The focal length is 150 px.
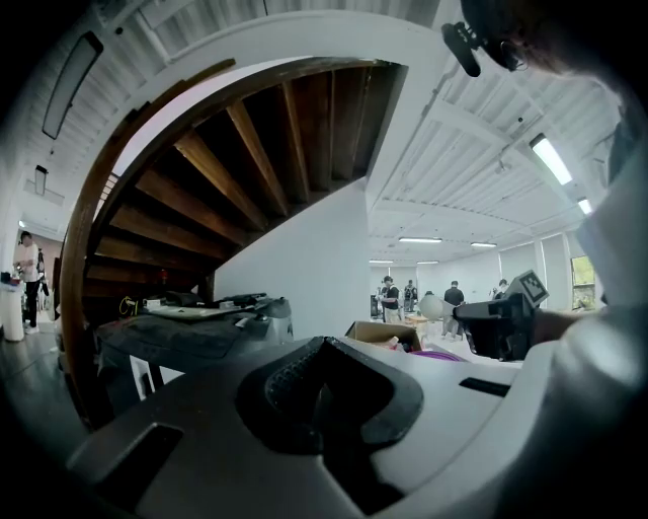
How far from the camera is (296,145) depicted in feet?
2.808

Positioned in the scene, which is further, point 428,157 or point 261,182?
point 428,157

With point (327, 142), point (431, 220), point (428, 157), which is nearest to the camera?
point (327, 142)

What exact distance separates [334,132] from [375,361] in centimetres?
143.8

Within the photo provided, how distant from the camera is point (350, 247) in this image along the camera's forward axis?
161.8cm

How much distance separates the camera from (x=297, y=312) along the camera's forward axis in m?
1.511

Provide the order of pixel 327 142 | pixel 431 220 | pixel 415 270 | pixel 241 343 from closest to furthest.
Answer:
pixel 241 343
pixel 327 142
pixel 431 220
pixel 415 270

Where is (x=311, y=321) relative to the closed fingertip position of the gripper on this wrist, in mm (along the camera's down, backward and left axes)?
(578, -1397, 124)

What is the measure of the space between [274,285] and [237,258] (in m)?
0.520

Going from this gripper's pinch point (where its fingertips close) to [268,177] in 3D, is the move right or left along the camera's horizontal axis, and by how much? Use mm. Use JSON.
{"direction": "left", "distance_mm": 400}

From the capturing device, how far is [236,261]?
61.31 inches

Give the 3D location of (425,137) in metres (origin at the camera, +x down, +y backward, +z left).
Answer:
(-1.227, -1.107, -1.026)

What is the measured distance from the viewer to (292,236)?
5.222ft

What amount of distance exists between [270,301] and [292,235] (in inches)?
30.13

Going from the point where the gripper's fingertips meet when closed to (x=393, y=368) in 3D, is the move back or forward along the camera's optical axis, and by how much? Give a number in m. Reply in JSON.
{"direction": "back", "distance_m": 0.054}

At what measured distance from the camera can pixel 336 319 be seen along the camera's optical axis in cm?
152.2

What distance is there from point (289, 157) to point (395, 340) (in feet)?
4.038

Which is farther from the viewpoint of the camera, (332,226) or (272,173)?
(332,226)

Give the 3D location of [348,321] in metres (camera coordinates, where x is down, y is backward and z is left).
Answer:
(0.644, -1.527, -0.273)

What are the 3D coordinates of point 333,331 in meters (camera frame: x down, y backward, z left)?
(0.746, -1.507, -0.114)

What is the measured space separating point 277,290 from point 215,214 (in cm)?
92.0

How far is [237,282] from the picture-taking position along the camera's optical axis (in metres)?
1.539

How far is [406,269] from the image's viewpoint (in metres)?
4.557

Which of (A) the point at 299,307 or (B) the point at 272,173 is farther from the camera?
(A) the point at 299,307

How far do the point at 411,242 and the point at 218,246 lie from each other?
14.096 feet

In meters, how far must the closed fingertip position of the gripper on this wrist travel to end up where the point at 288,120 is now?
1.016

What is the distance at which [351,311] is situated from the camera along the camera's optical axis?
154.2cm
